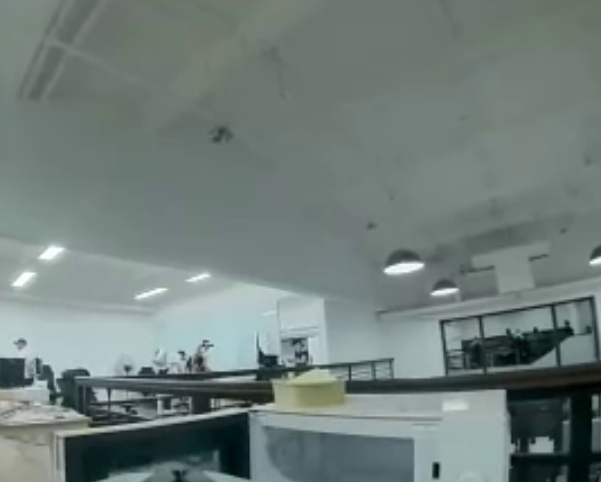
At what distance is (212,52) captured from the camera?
2.805 m

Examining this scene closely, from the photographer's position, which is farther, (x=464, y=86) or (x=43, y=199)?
(x=464, y=86)

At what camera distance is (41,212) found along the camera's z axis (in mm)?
2359

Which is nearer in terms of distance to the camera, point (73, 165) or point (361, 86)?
point (73, 165)

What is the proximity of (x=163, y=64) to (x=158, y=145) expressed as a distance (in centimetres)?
91.6

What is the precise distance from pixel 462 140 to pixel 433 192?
0.938m

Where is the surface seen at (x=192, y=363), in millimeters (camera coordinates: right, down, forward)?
(-1749, 2055, 5277)

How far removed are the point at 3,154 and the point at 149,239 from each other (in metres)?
1.582

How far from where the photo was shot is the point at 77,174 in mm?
2682

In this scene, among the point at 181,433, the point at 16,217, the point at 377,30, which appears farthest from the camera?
the point at 377,30

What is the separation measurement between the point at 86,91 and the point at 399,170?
3629 millimetres

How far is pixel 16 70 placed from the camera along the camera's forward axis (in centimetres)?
211.3

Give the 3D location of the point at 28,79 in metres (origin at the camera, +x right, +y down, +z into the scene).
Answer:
(-2.150, -1.514, 2.233)

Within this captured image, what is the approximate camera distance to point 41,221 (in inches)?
92.22

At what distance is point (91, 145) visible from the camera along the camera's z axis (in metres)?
2.840

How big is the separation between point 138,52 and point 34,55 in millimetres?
855

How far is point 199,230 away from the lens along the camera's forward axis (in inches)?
142.20

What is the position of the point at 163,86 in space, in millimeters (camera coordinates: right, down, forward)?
(-1182, -1489, 2966)

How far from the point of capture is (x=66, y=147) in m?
2.646

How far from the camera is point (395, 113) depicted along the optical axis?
12.266 feet

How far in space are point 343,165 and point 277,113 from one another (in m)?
1.139

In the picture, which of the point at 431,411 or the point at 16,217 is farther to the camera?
the point at 16,217

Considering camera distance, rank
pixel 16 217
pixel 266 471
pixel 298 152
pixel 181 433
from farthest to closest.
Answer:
pixel 298 152 > pixel 16 217 > pixel 266 471 > pixel 181 433
